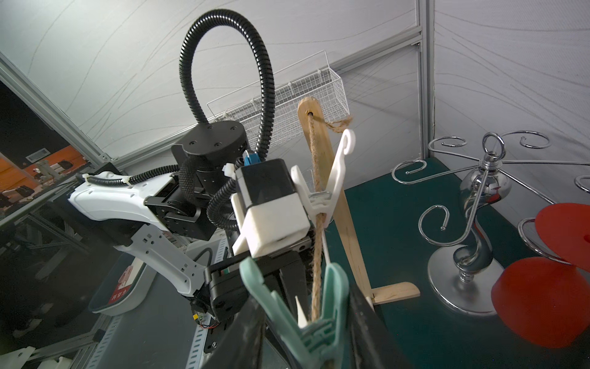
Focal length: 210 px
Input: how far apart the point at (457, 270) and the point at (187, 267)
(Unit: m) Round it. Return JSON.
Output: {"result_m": 0.61}
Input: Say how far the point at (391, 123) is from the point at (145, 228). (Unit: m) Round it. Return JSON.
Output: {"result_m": 0.71}
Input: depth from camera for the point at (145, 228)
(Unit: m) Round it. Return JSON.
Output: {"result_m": 0.41}
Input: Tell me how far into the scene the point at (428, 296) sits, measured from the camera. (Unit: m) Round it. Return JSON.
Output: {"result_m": 0.46}
